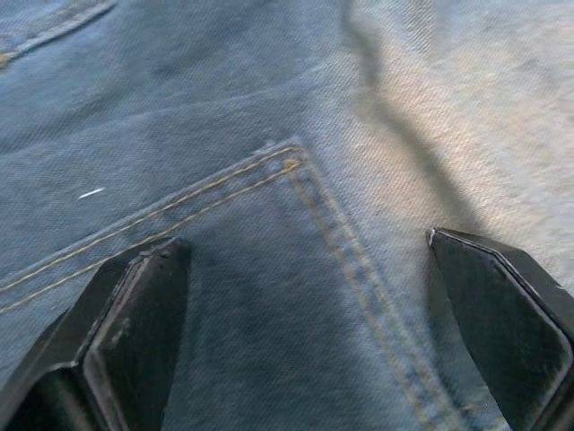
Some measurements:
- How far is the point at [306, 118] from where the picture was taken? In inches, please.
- The point at [306, 118] sits about 4.2 inches away.
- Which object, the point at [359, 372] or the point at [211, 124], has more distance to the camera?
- The point at [211, 124] is the farther one.
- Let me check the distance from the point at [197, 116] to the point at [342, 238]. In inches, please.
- That's roughly 2.3 inches.
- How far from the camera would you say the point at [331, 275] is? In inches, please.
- 3.7 inches, roughly.
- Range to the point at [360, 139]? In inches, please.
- Approximately 4.1 inches.
